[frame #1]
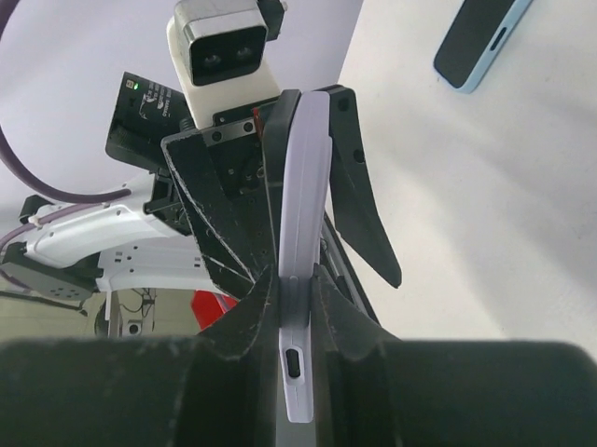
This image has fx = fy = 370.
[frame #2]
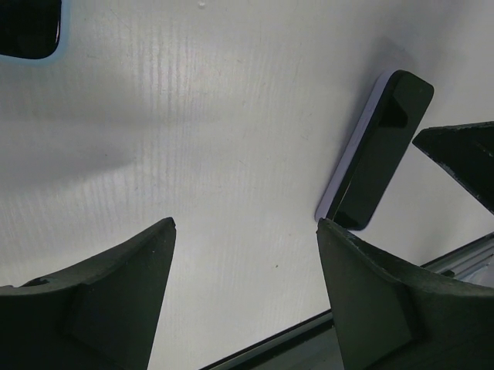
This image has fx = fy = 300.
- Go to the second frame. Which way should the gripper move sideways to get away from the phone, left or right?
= left
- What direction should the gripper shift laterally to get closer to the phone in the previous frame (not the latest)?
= right
